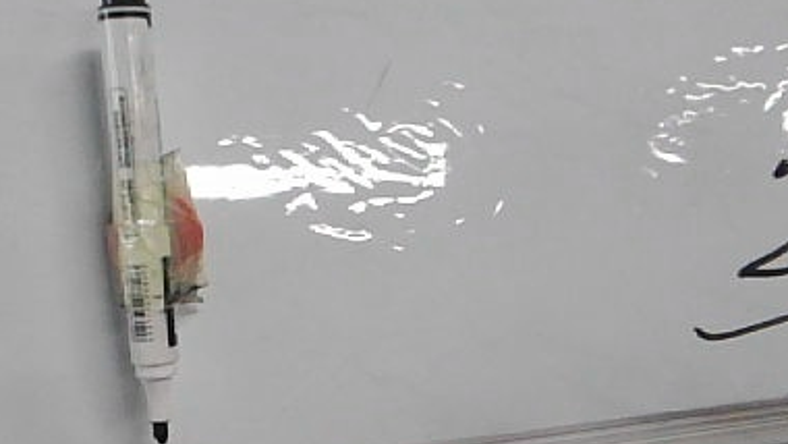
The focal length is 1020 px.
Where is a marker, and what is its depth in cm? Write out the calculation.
Position in the image: (144, 243)
Edge pixels: (112, 218), (164, 213)
Apparent span = √((164 − 112)² + (218 − 213)²) = 52 px
Physical span ≈ 1.5 cm
Depth = focal length × physical span ÷ apparent span = 1020 × 1.5 ÷ 52 = 29.4 cm
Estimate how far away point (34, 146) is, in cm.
32.0
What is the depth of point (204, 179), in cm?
33.1
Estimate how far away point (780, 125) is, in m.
0.372
